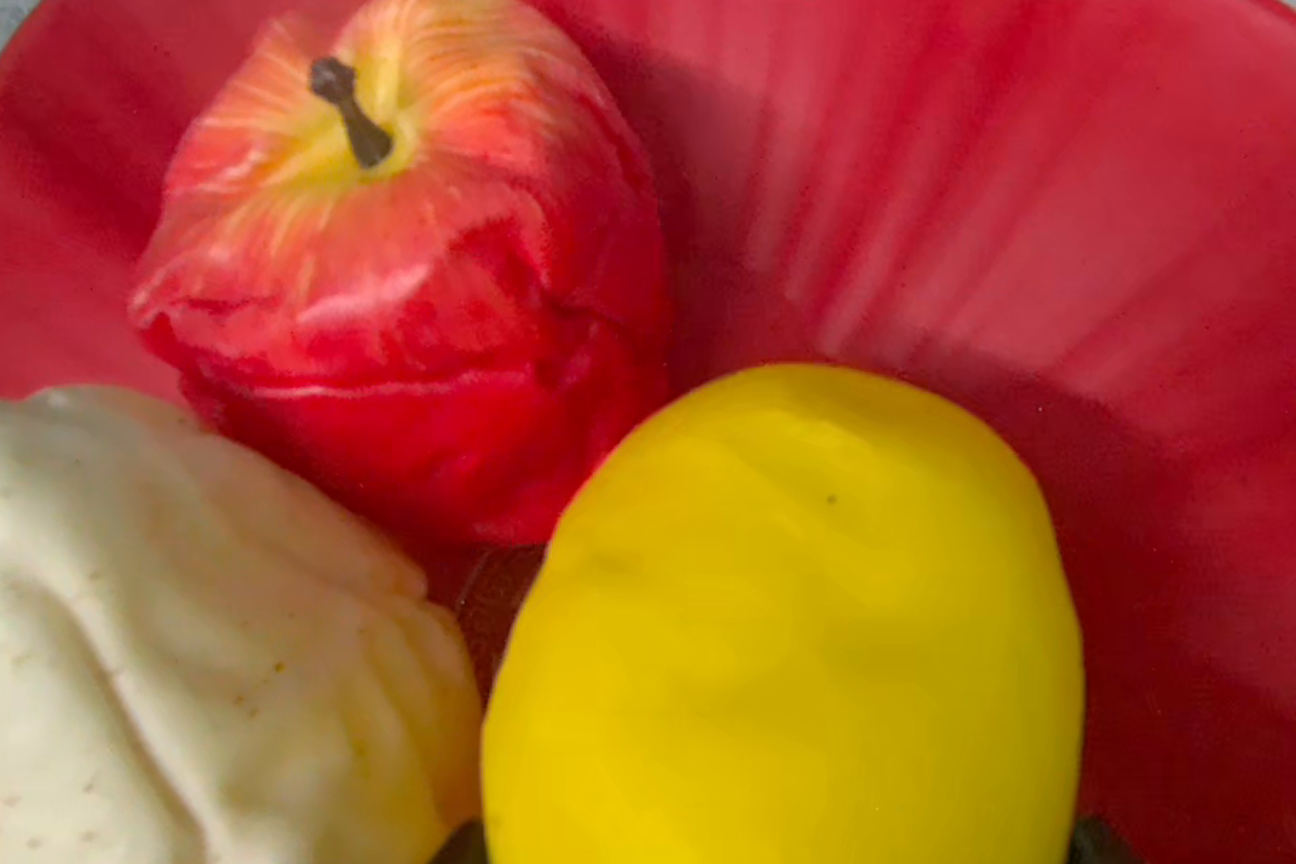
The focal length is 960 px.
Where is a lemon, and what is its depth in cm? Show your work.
Position in the image: (786, 710)
Edges: (484, 777), (1075, 777)
Size in the image = 1075 - 484 = 591 px
Real size ≈ 5.2 cm
Distance from the camera = focal length * real size / size in the image = 960 * 5.2 / 591 = 8.4 cm
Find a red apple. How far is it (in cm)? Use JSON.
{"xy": [397, 301], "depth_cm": 10.7}
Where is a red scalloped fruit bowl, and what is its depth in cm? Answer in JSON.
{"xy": [1034, 176], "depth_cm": 15.8}
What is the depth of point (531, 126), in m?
0.12
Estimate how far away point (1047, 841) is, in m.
0.08
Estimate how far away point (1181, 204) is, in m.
0.15
